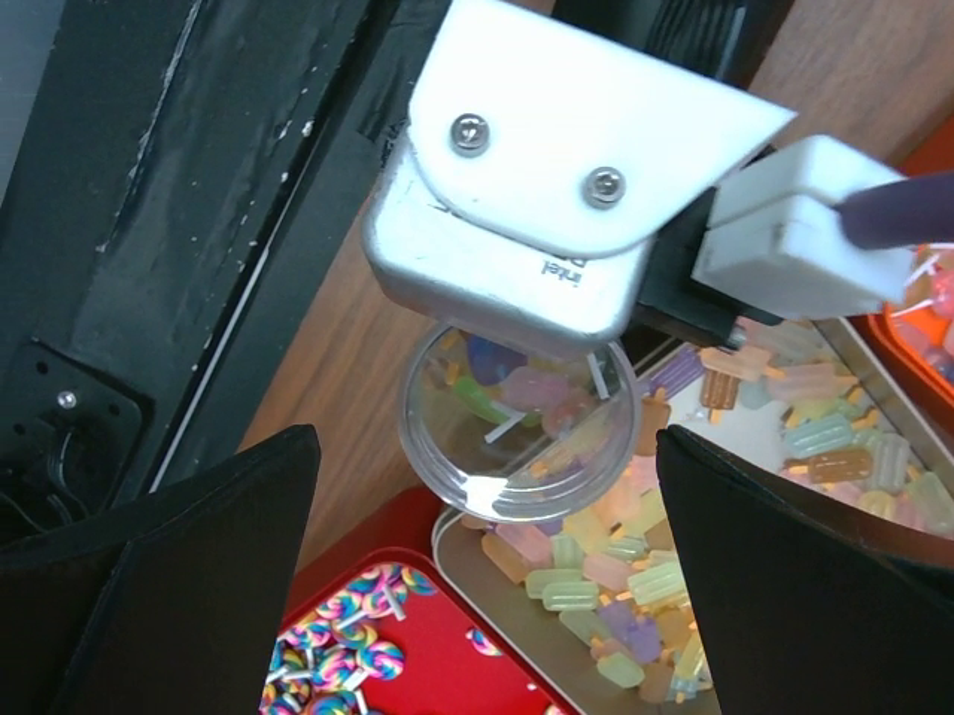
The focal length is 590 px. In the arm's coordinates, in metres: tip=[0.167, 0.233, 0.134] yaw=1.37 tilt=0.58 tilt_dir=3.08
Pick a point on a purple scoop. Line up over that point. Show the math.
Purple scoop: at (910, 212)
Going straight down, the gripper lands at: (497, 375)
Error right in the picture: about 0.050 m
Error up in the picture: about 0.060 m
Picture right, in the arm's axes = (cos(yaw), sin(yaw)) = (cos(1.37), sin(1.37)) = (0.199, 0.980)
Picture up, in the arm's axes = (-sin(yaw), cos(yaw)) = (-0.980, 0.199)
Move = error right * picture right + error up * picture up = 0.050 * (0.199, 0.980) + 0.060 * (-0.980, 0.199) = (-0.049, 0.061) m
New position = tip + move = (0.167, 0.233) + (-0.049, 0.061) = (0.118, 0.294) m
Distance to move = sqrt((-0.049)^2 + 0.061^2) = 0.078 m
Already lined up (within 0.02 m)? 0.078 >= 0.02, so no
